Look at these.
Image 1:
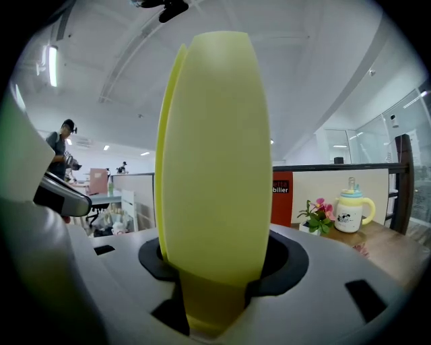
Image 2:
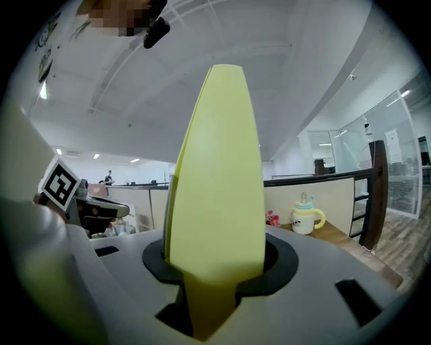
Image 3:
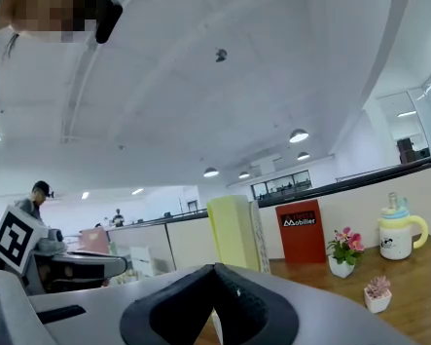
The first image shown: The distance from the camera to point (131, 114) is two hundred fifty-five centimetres.
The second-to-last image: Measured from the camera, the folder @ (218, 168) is seven centimetres away.
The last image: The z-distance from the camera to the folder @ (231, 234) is twenty centimetres.
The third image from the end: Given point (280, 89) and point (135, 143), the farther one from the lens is point (135, 143).
